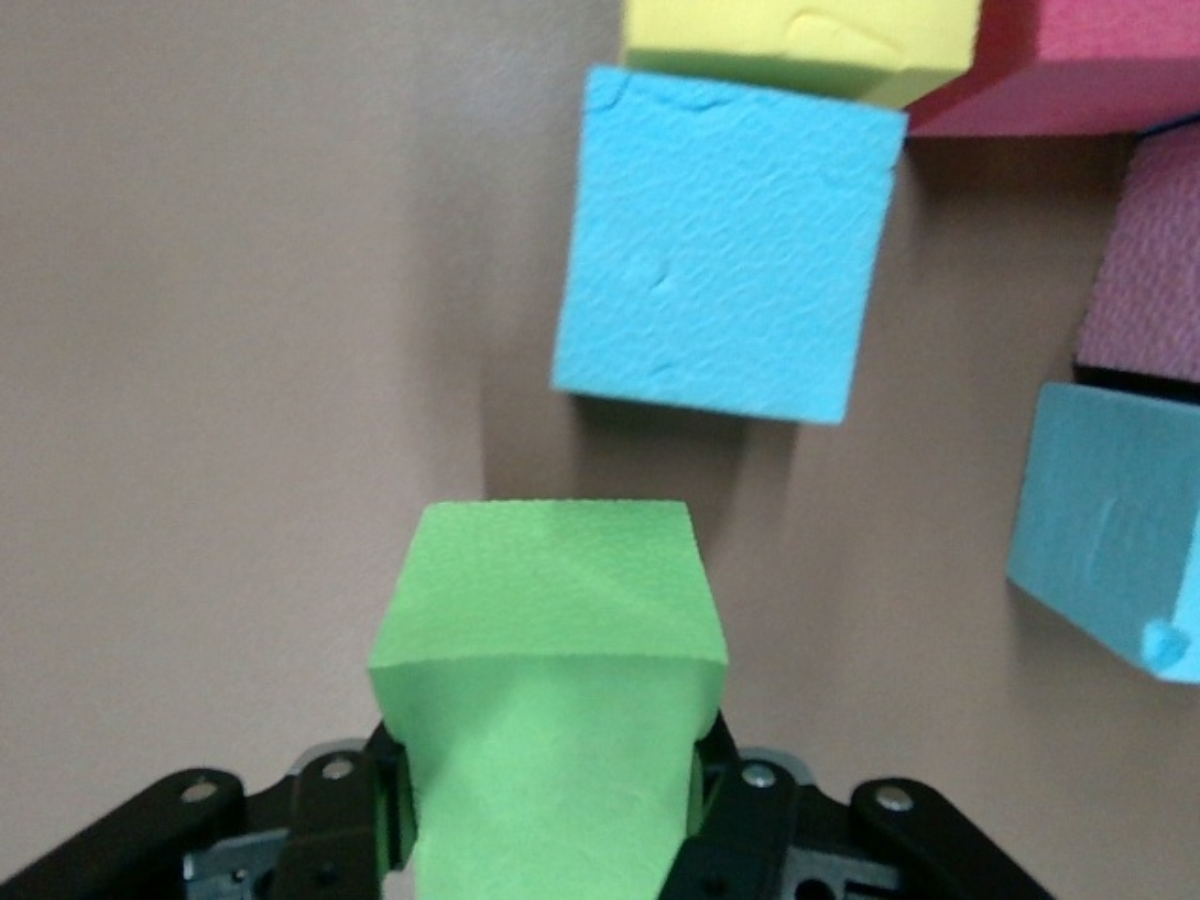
Euclidean the red block at (1064, 66)–the light blue block at (732, 207): 67 mm
viewer distance to the green block at (548, 666): 122 mm
